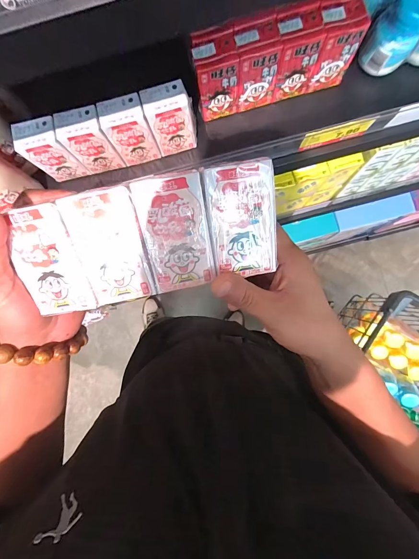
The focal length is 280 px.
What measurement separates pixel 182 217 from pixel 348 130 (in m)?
0.294

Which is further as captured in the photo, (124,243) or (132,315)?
(132,315)

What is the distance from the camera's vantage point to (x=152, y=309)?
4.462 ft

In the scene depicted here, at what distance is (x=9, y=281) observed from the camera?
0.211 m

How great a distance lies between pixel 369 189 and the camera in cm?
68.3

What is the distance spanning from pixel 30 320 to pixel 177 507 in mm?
174

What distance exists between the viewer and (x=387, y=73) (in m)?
0.370

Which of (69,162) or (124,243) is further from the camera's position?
(69,162)

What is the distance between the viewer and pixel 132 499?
0.598 feet

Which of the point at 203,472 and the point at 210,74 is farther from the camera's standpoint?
the point at 210,74

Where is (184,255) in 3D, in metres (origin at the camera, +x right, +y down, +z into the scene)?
(-0.019, -0.019, 0.216)

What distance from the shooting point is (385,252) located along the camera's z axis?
1349 mm

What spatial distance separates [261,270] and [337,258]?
1.269 m

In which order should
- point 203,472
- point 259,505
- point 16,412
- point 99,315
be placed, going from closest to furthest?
point 259,505
point 203,472
point 16,412
point 99,315

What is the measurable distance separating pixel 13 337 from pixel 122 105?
262 millimetres

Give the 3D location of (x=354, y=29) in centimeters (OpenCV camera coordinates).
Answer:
(15.8, -27.3, 30.8)

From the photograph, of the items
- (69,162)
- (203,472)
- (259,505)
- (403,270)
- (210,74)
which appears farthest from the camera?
(403,270)

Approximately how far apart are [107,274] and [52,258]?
1.62 inches

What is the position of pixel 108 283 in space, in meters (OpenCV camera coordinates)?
(-0.079, 0.003, 0.221)

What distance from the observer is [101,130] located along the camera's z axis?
0.316 metres

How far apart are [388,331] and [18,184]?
2.678 feet

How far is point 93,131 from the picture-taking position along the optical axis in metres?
0.314

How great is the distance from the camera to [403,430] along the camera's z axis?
27.3cm
